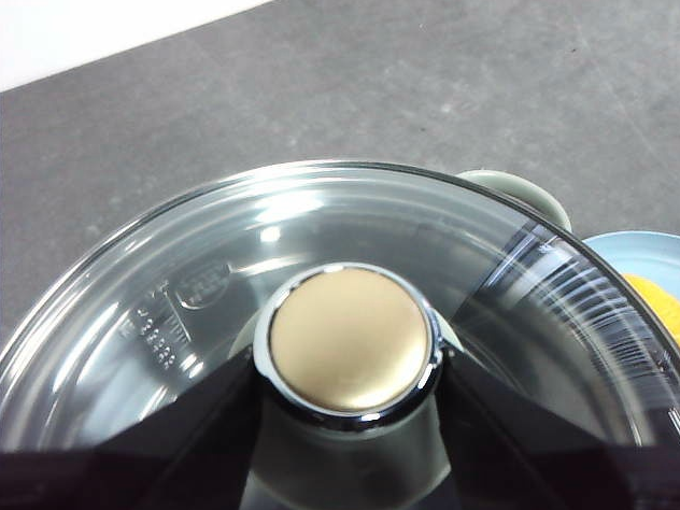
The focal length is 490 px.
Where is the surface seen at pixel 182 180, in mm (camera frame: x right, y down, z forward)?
(-133, -63, 415)

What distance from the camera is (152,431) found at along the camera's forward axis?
8.5 cm

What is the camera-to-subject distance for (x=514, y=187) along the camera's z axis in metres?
0.244

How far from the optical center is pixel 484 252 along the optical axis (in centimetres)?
20.5

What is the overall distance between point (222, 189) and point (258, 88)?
0.310 metres

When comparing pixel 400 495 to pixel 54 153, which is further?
pixel 54 153

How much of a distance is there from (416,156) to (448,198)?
226 millimetres

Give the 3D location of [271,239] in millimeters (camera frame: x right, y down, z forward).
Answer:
(-30, -7, 217)

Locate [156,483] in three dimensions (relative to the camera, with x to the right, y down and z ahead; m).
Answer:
(-0.026, 0.033, 0.070)

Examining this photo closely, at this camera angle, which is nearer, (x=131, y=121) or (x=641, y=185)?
(x=641, y=185)

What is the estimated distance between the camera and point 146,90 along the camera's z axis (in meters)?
0.490

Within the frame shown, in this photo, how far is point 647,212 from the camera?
39.1cm

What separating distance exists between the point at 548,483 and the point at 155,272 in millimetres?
171

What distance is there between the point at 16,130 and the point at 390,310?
19.10 inches

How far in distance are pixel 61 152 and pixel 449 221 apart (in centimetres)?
37.7

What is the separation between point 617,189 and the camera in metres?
0.406

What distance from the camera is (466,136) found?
44.8cm

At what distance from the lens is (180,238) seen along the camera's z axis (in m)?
0.207

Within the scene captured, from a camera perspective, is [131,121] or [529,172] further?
[131,121]

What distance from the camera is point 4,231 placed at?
38.6 centimetres

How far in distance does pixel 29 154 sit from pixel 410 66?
372mm

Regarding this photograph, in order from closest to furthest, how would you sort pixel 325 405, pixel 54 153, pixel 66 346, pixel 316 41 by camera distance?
1. pixel 325 405
2. pixel 66 346
3. pixel 54 153
4. pixel 316 41

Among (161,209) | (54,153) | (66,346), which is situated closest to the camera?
(66,346)
